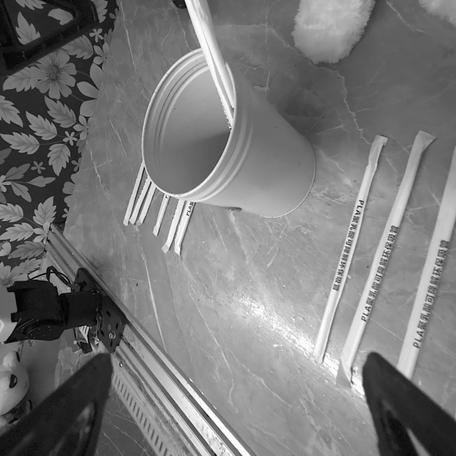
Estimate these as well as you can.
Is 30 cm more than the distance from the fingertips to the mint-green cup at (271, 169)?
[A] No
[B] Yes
B
